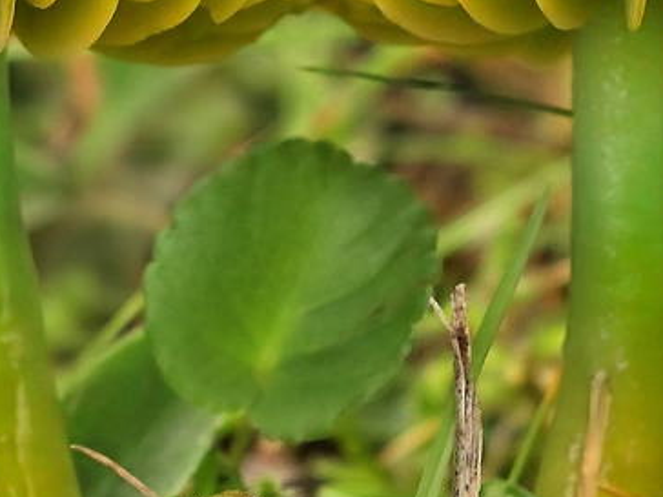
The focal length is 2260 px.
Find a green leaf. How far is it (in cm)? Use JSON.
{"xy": [288, 286], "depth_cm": 12.1}
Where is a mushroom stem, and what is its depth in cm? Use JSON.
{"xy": [625, 297], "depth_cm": 11.6}
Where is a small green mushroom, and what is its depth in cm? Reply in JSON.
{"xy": [629, 37], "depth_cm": 11.5}
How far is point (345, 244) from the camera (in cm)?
12.0
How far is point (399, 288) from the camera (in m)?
0.118
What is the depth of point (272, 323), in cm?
12.0
